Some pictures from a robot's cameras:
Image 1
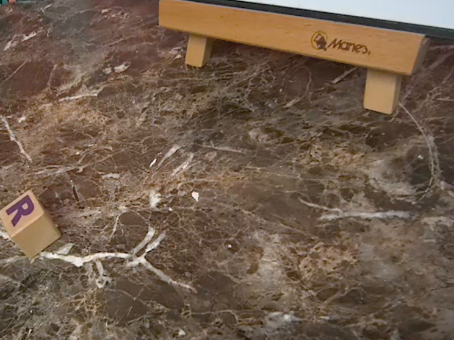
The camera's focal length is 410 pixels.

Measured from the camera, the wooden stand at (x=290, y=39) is 12.2 inches away.
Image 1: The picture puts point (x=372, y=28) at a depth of 11.3 inches.
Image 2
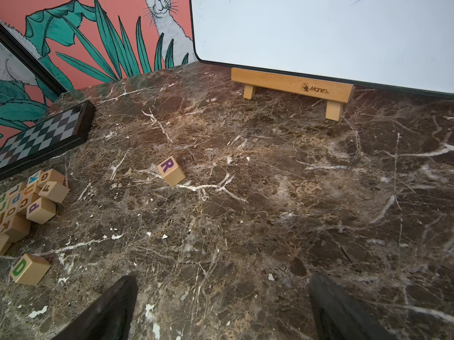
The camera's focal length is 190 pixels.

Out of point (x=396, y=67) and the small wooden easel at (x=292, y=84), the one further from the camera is the small wooden easel at (x=292, y=84).
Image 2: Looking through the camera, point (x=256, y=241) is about 9.0 inches away.
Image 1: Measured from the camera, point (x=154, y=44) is 16.9 inches away.
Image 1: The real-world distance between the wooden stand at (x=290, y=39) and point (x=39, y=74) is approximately 10.8 inches.
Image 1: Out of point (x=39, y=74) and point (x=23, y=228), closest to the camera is point (x=23, y=228).
